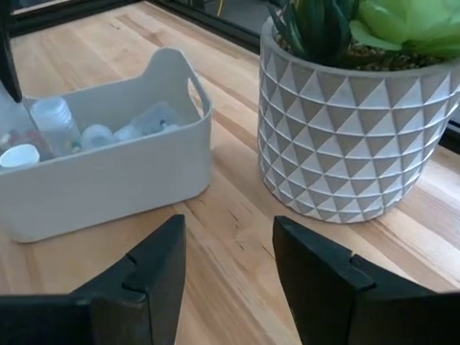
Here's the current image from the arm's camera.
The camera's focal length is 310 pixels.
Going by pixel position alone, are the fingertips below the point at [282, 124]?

Yes.

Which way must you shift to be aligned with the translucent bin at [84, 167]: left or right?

Easy: left.

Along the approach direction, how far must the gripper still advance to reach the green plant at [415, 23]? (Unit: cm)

6.9 cm along the approach axis.

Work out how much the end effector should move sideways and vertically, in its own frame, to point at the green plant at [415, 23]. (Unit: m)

Go 0.090 m right and 0.071 m up.

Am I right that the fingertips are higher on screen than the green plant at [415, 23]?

No.

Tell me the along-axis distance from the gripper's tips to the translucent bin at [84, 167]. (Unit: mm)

Still 98 mm.

